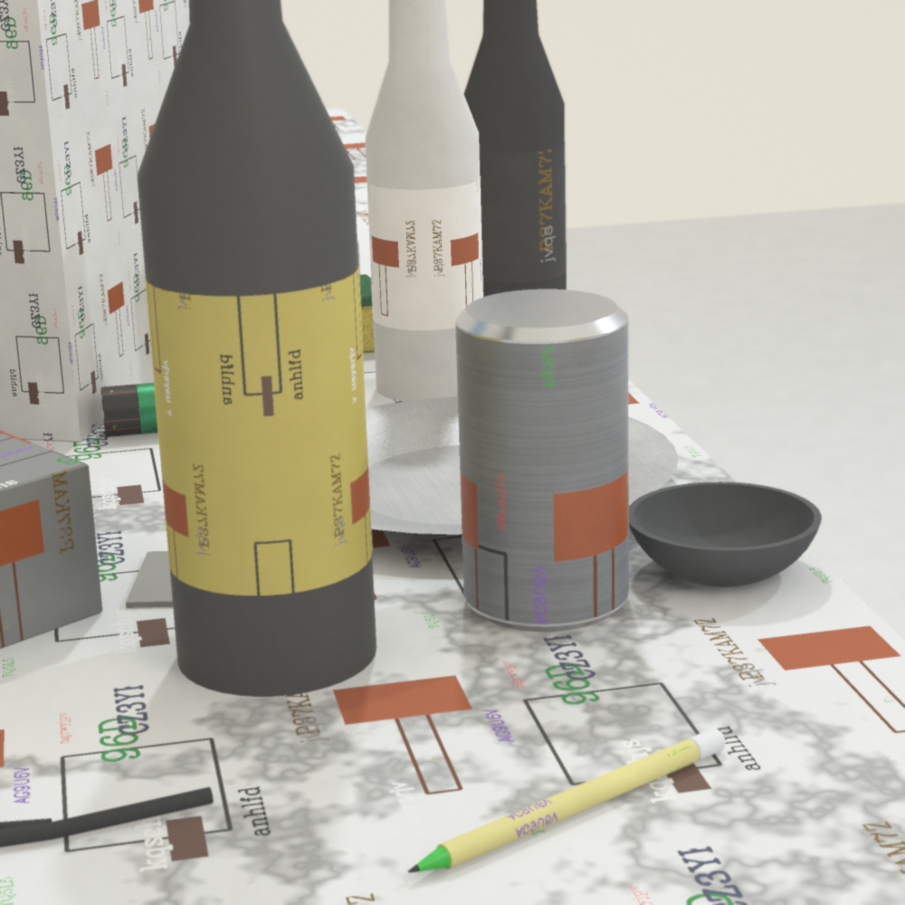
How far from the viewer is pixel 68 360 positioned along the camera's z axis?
0.980 meters

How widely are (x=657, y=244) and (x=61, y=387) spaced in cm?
452.5

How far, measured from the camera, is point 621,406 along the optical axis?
739mm

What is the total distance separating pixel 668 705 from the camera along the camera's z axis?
2.269ft

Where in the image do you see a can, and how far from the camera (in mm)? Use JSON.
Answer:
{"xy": [544, 457], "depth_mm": 727}

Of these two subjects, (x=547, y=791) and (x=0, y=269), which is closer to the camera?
(x=547, y=791)

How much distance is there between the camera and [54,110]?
946mm

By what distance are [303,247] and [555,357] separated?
0.109 metres

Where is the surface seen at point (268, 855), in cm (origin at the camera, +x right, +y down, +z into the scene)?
(-5.7, 12.5, 60.2)

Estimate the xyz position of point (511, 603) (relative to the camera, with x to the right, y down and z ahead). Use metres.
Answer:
(0.023, 0.058, 0.750)

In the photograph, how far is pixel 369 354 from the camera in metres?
1.133

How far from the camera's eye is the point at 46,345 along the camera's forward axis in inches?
38.58

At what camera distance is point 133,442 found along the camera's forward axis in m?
0.991

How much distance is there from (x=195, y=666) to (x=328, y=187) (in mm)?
185

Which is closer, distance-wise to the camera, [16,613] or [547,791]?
[547,791]

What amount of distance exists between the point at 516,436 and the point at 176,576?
13.6 centimetres

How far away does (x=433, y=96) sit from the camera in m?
0.997

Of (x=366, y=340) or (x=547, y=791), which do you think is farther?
(x=366, y=340)
